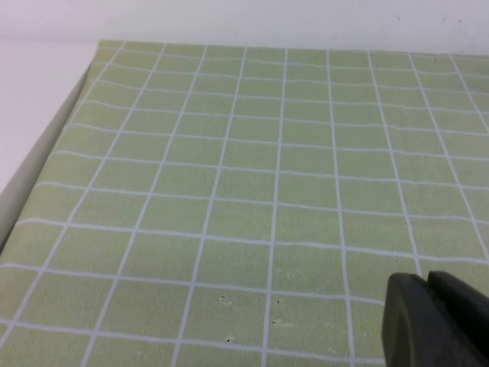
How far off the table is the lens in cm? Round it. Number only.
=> 28
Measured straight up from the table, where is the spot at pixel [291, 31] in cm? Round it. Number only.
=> 2
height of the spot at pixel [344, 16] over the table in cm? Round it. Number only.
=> 4
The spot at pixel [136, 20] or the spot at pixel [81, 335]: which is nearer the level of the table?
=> spot at pixel [81, 335]
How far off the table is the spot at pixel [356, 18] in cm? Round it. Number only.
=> 4
